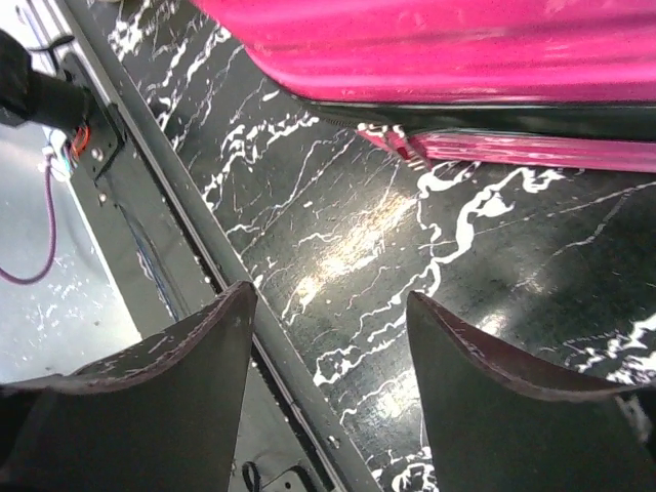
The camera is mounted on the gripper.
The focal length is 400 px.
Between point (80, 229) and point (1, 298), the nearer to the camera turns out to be point (80, 229).
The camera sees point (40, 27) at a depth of 61.1 cm.
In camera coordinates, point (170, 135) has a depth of 45.0 cm.
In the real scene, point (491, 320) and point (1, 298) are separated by 70.7 cm, point to point.
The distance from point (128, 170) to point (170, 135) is 7.6 cm.
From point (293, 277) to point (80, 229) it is 34.0 cm.
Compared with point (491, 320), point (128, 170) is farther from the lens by 20.3 cm.
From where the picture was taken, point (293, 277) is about 35.7 cm away.
